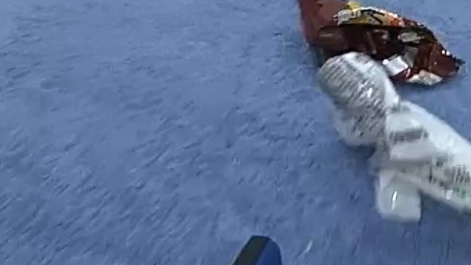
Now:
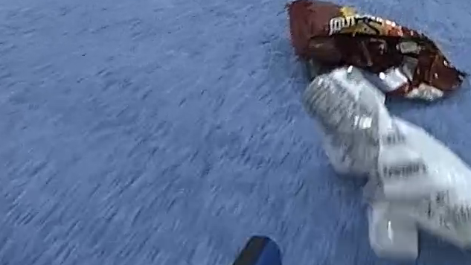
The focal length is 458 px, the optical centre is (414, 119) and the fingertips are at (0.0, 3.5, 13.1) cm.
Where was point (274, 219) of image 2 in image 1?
[290, 186]
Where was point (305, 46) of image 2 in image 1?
[315, 36]
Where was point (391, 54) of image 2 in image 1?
[393, 44]
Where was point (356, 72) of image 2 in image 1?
[363, 56]
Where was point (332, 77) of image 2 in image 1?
[343, 58]
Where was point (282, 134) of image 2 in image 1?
[295, 114]
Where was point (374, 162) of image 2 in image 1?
[380, 131]
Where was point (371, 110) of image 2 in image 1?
[378, 86]
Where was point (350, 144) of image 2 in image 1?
[359, 116]
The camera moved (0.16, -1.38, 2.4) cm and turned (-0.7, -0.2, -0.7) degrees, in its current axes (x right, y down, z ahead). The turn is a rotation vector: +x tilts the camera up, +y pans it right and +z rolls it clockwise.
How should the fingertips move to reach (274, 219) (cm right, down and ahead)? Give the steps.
Match in image 1: (290, 186)
Lens distortion: small
Corrected for the turn = (290, 186) rotated by (0.7, 0.2, 0.7) degrees = (291, 179)
Disparity in y = 179 − 219 = -40 px
Pixels from centre = 179 − 119 = 60 px
Depth = (focal length × move down − pixels from centre × move ahead) ÷ disparity = (458 × (-1.38) − 60 × 2.4) ÷ (-40) = (-632.04 − 144) ÷ (-40) = -776.04 ÷ (-40) = 19.4 cm
Right of the camera ≈ -6.3 cm
Down from the camera ≈ 4.5 cm
Offset = (right, down, depth) − fingertips = (-6.3, 4.5, 19.4) − (0.0, 3.5, 13.1) = (-6.3, 1.0, 6.3) cm
Between the fingers? no
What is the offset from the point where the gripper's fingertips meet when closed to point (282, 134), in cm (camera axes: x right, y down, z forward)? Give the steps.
Match in image 1: (295, 114)
Lens distortion: small
Corrected for the turn = (295, 114) rotated by (0.7, 0.2, 0.7) degrees = (297, 107)
Disparity in y = 107 − 134 = -27 px
Pixels from centre = 107 − 119 = -12 px
Depth = (focal length × move down − pixels from centre × move ahead) ÷ disparity = (458 × (-1.38) − (-12) × 2.4) ÷ (-27) = (-632.04 − (-28.8)) ÷ (-27) = -603.24 ÷ (-27) = 22.3 cm
Right of the camera ≈ -6.6 cm
Down from the camera ≈ 0.8 cm
Offset = (right, down, depth) − fingertips = (-6.6, 0.8, 22.3) − (0.0, 3.5, 13.1) = (-6.6, -2.7, 9.2) cm
Between the fingers? no
